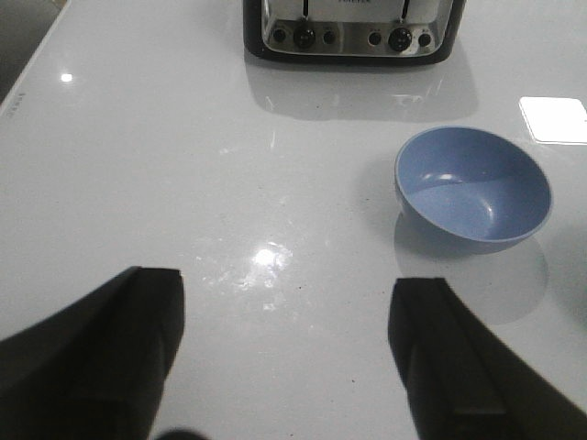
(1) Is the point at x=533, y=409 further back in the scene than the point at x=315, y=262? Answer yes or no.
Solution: No.
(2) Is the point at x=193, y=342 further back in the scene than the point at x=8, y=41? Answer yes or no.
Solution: No.
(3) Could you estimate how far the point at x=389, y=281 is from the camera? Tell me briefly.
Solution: Roughly 39.7 cm from the viewpoint.
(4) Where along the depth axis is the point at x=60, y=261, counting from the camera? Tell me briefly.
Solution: Looks like 40.3 cm.
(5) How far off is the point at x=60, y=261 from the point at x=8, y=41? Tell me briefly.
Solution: Best guess: 40.5 cm.
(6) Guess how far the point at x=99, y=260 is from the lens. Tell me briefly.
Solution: It's roughly 40.5 cm from the lens.
